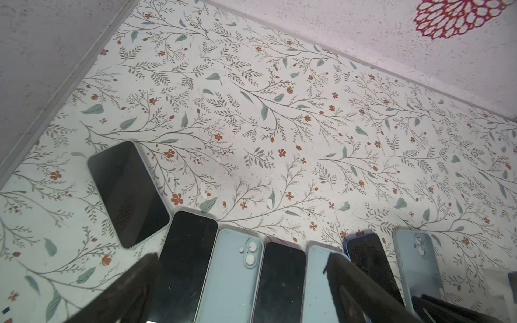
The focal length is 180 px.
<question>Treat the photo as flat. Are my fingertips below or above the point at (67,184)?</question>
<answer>Below</answer>
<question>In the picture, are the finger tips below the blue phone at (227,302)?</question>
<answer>Nope</answer>
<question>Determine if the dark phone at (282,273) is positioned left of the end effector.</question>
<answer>Nope</answer>
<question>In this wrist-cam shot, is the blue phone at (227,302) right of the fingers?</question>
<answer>Nope</answer>
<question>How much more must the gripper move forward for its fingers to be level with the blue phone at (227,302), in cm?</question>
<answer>8.4 cm</answer>
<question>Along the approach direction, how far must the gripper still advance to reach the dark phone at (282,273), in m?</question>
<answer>0.113 m</answer>
